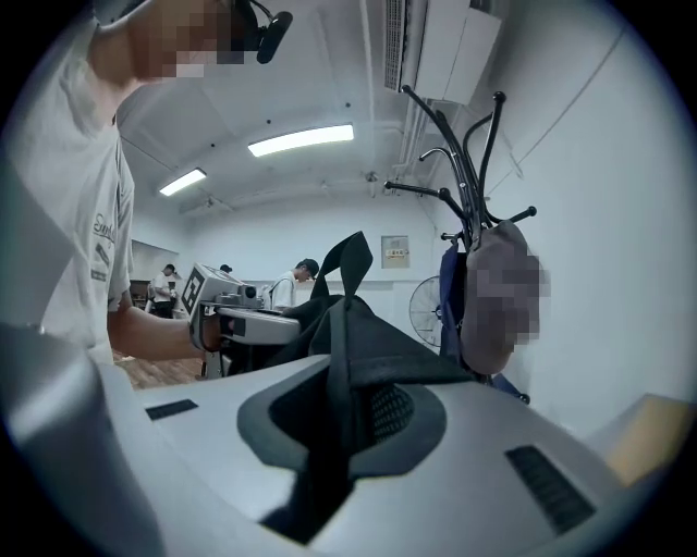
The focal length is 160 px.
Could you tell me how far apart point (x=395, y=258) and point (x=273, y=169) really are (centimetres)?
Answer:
Around 249.7 cm, point to point.
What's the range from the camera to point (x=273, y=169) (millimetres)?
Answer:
Close to 2265 mm.
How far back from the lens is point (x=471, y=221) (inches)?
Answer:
It's 11.4 in away.
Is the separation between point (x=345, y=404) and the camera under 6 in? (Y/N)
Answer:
Y.
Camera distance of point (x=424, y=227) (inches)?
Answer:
Close to 104.5 in.
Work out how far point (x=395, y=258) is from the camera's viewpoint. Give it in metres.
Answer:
Somewhere near 2.645 m.
